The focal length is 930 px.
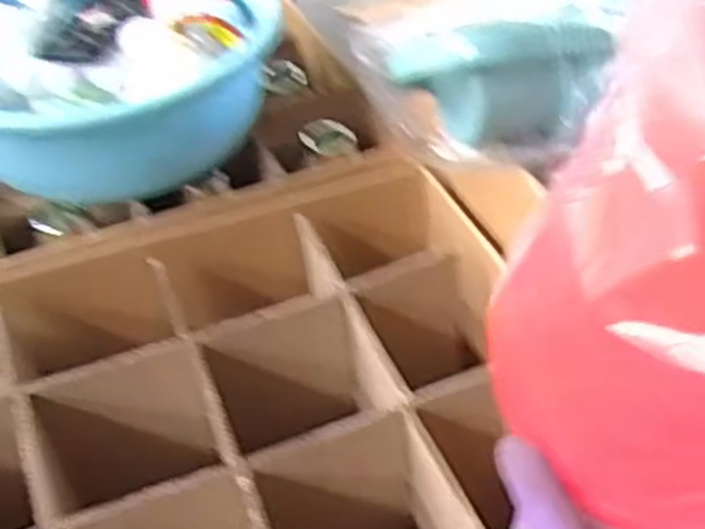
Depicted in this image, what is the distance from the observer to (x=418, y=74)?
0.83 meters

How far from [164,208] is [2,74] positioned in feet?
0.75

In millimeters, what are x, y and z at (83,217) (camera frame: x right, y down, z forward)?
(-280, -47, 998)

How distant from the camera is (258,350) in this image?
851 mm

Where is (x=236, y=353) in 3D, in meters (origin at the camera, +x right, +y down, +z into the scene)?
(-0.103, 0.081, 0.838)

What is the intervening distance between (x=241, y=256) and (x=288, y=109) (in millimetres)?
180

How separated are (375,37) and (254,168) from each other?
241 millimetres

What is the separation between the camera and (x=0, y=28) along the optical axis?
3.380 ft

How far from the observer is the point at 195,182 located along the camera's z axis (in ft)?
3.28

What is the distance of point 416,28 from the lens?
32.41 inches

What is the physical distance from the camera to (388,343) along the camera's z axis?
0.81 meters

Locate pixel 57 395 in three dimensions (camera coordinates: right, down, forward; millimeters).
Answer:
(-250, 113, 799)

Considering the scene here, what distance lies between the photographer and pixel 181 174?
0.97 meters

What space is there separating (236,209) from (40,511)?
0.41 metres

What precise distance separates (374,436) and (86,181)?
41.7 cm

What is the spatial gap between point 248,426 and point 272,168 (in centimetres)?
30.1

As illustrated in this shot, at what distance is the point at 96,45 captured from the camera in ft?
3.33

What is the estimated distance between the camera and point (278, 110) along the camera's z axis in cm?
106.0
